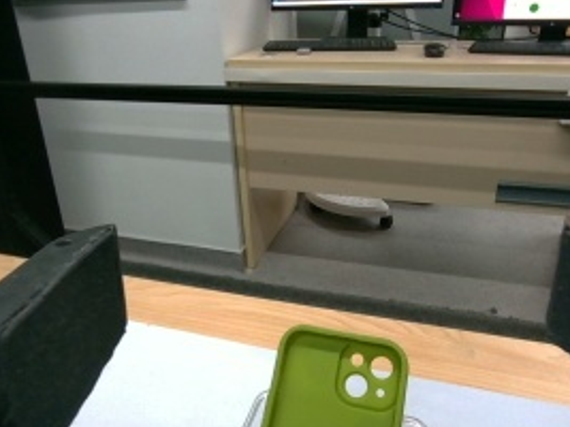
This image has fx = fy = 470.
Between the case at (x=334, y=406) and the spot at (x=306, y=45), the lens is nearest to the case at (x=334, y=406).
Comparing the spot at (x=52, y=218) and the spot at (x=425, y=97), the smaller distance from the camera belongs to the spot at (x=425, y=97).
Of the spot at (x=517, y=62) and the spot at (x=165, y=210), the one with the larger depth is the spot at (x=165, y=210).
Between the spot at (x=447, y=376) and the spot at (x=88, y=120), the lens is nearest to the spot at (x=447, y=376).
The direct distance between the spot at (x=306, y=45) and the case at (x=334, y=406) works out to 4.7 ft.
The vector from the spot at (x=52, y=218) to the spot at (x=425, y=97) has a length of 4.2 ft.
